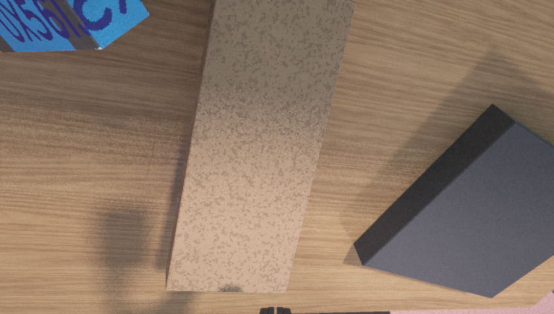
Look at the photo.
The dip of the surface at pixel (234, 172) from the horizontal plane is 23°.
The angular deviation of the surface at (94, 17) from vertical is 44°.
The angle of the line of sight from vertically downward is 39°.
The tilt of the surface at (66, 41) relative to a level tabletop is 44°.
